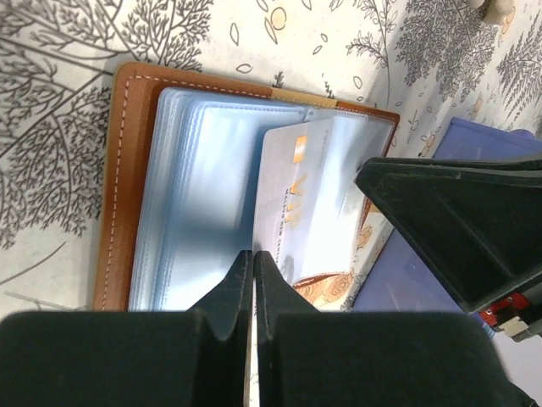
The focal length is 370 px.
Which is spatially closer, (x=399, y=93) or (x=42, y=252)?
(x=42, y=252)

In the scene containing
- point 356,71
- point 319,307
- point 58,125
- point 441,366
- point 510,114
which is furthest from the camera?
point 510,114

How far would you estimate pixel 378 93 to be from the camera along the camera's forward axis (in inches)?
7.39

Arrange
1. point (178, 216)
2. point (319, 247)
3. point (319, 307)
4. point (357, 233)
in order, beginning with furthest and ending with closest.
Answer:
point (319, 307)
point (357, 233)
point (319, 247)
point (178, 216)

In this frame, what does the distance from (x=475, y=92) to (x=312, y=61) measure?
6.83 inches

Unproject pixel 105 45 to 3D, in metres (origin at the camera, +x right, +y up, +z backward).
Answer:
(-0.045, 0.043, -0.098)

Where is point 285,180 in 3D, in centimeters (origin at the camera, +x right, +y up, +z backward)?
(0.6, 0.9, -14.9)

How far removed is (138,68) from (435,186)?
133 millimetres

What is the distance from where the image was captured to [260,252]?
0.141 m

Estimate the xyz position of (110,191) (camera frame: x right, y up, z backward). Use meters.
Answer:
(-0.052, 0.004, -0.116)

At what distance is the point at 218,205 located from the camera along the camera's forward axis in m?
0.133

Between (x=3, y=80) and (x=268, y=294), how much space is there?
84 millimetres

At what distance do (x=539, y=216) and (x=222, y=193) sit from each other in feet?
0.430

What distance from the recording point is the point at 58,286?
120 mm

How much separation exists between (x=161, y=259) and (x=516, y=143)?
0.223m

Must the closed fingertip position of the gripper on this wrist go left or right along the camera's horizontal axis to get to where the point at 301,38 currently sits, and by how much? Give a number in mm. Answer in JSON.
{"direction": "right", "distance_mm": 18}

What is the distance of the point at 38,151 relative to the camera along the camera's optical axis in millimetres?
98

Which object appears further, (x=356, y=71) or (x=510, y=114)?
(x=510, y=114)

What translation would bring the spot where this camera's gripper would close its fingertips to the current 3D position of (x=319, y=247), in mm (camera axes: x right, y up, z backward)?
(32, -3, -50)

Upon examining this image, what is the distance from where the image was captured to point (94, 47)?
9.6 cm

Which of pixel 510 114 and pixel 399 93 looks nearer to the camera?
pixel 399 93

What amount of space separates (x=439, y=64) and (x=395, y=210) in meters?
0.101

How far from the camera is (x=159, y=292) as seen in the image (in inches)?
5.31

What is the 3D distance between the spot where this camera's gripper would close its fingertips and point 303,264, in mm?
53

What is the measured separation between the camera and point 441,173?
0.538 feet

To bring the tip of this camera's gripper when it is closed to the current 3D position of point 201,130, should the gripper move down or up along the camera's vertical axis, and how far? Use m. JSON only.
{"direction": "up", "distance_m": 0.044}

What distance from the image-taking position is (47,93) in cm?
9.4
